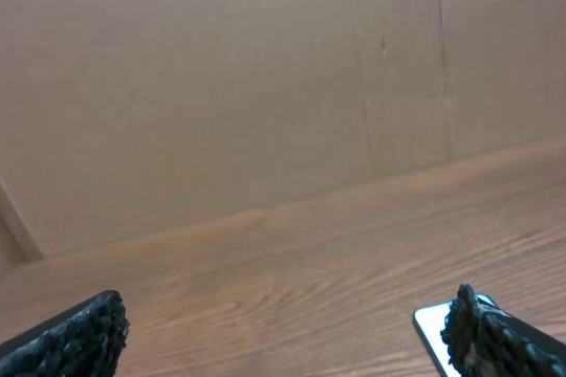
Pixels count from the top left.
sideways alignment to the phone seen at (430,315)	right: 132 millimetres
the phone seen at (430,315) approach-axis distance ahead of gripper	168 millimetres
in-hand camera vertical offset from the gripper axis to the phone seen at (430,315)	down: 180 millimetres
